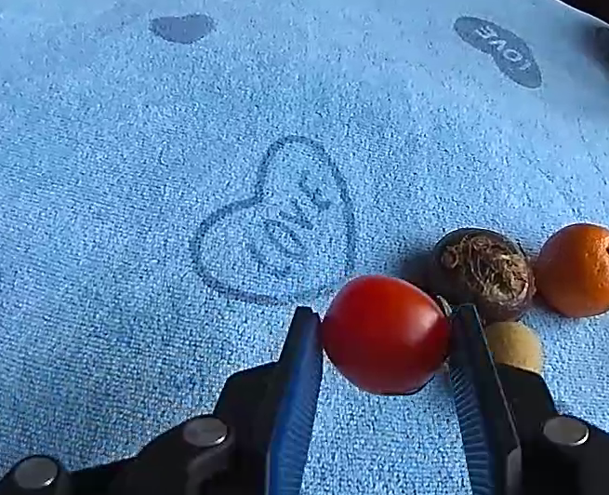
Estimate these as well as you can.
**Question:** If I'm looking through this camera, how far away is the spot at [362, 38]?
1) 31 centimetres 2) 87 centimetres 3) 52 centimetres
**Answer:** 1

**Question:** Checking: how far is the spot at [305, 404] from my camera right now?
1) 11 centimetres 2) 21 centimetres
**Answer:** 1

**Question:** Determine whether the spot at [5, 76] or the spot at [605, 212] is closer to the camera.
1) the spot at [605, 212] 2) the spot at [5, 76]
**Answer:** 2

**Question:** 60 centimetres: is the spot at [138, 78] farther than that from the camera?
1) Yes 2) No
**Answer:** 2

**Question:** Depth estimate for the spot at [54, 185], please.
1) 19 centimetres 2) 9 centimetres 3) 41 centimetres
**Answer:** 1

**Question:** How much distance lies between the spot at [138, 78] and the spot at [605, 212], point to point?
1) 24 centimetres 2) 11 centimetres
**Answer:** 1

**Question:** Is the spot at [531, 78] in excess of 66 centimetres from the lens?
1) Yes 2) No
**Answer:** 2

